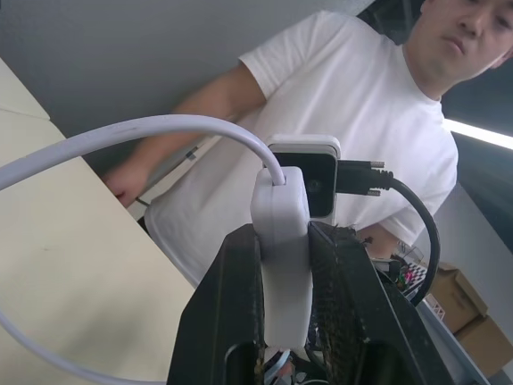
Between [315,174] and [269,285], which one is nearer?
[269,285]

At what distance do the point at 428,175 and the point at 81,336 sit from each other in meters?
0.655

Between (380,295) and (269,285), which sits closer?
(380,295)

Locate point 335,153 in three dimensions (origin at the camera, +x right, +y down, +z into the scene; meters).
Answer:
(0.043, -0.021, 0.191)

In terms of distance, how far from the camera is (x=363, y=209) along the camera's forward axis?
0.692m

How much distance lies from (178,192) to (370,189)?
21.38 inches

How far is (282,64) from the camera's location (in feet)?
2.226

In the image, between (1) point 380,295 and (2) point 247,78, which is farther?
(2) point 247,78

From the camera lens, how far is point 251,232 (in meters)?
0.090

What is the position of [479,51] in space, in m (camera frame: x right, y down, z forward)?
(0.361, -0.228, 0.570)

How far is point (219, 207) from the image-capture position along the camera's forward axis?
64.9 cm

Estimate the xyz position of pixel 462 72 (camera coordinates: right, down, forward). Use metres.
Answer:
(0.357, -0.207, 0.610)

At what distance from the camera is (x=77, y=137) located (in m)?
0.069

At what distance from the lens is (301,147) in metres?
0.191

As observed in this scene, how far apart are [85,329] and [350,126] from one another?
537mm

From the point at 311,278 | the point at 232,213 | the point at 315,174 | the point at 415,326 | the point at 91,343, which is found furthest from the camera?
the point at 232,213

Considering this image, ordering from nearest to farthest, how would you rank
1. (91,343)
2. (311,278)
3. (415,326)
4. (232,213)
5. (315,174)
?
(415,326), (311,278), (315,174), (91,343), (232,213)

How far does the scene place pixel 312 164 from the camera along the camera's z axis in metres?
0.191

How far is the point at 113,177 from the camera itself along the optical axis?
615 mm

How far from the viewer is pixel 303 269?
0.312 feet

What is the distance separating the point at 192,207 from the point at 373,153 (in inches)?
14.02

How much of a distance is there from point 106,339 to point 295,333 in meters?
0.259

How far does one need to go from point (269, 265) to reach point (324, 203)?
0.107 m
